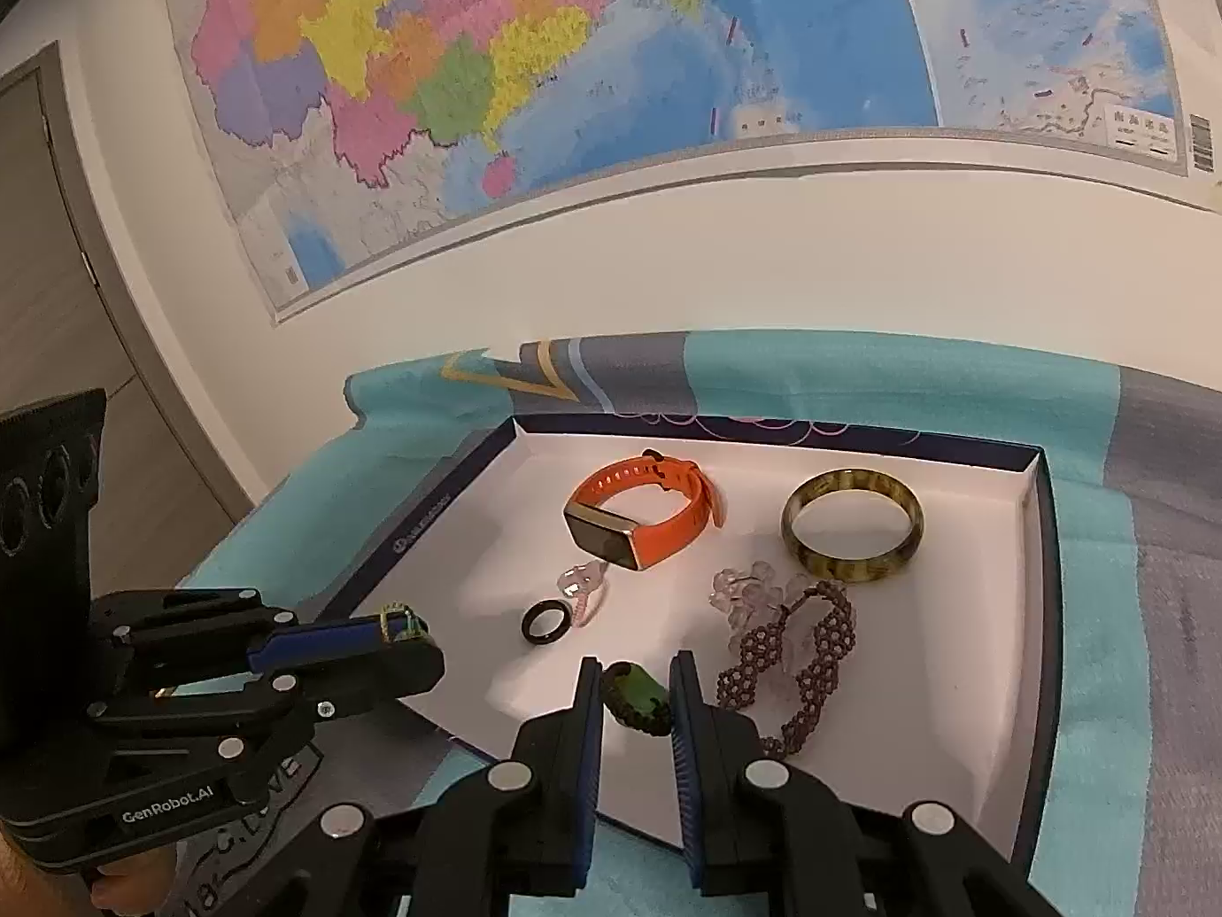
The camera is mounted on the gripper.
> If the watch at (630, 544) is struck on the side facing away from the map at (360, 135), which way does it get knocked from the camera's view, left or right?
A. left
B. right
A. left
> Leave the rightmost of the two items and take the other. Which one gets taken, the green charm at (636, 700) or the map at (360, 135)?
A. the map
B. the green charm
A. the map
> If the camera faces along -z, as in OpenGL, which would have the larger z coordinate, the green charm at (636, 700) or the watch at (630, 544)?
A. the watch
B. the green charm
B. the green charm
